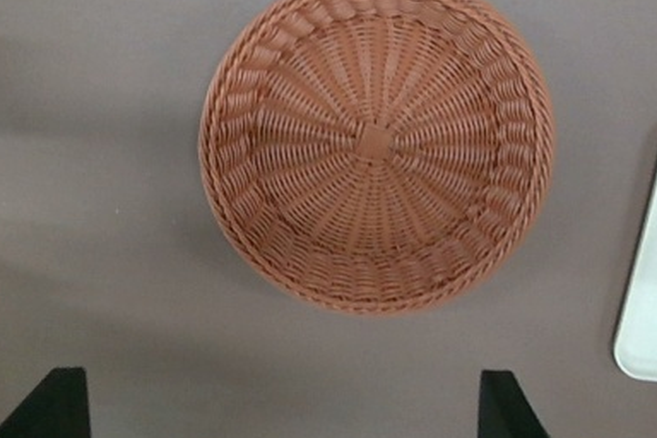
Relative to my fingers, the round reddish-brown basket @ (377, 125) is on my right.
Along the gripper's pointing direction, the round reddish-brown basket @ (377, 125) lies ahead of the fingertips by 43.5 centimetres.
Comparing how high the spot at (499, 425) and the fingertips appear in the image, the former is lower.
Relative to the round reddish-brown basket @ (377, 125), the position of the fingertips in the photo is lower.
